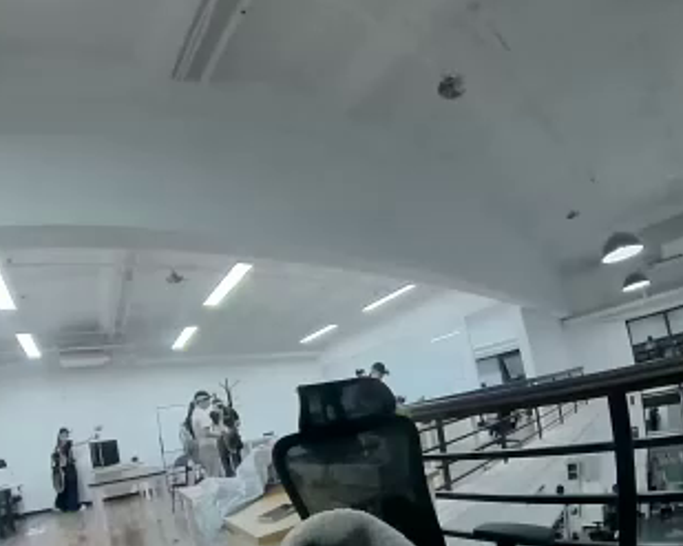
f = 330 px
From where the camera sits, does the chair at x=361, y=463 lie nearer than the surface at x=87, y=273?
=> Yes
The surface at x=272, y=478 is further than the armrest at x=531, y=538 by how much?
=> Around 0.7 metres
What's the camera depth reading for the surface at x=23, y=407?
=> Around 3.4 metres
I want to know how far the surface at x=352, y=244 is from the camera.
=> Around 2.6 metres
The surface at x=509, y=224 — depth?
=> Around 4.4 metres
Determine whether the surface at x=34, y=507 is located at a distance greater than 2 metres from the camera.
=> Yes
